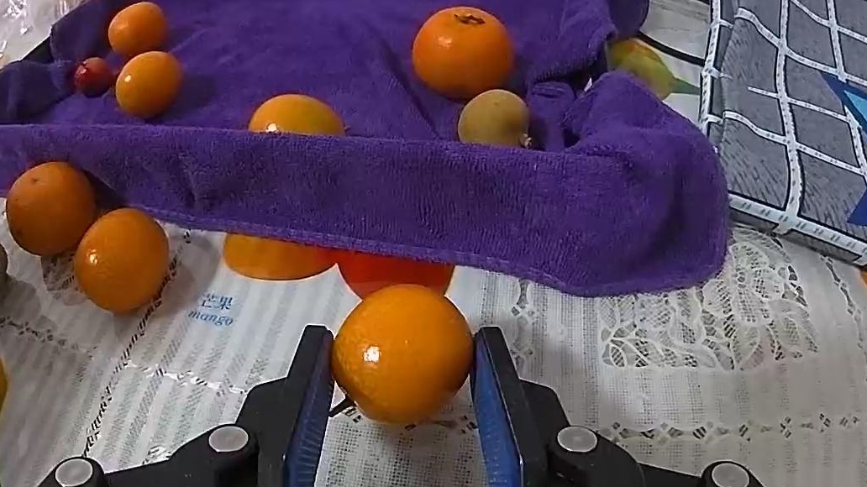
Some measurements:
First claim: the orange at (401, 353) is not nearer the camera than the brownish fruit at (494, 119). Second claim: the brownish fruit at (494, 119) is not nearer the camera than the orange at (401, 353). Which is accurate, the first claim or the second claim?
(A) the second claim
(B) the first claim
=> A
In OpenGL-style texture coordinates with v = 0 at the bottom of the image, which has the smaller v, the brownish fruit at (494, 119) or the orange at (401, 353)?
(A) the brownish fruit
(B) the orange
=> B
